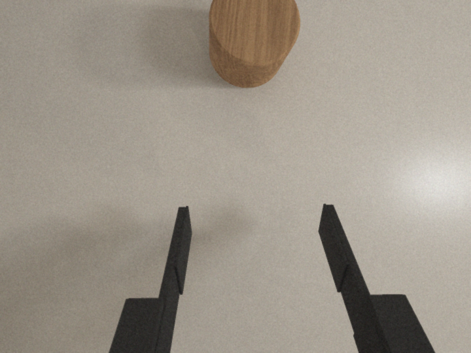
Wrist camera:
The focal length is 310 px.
Question: In this picture, how far from the camera is the cylinder?
Answer: The camera is 17.1cm from the cylinder.

Question: how far is the spot at pixel (63, 95) away from the gripper tips
Answer: Estimated at 15.0cm.

Question: Measured only along the gripper's pointing direction, how far away from the fingertips is the spot at pixel (212, 169)?
Answer: 4.6cm.

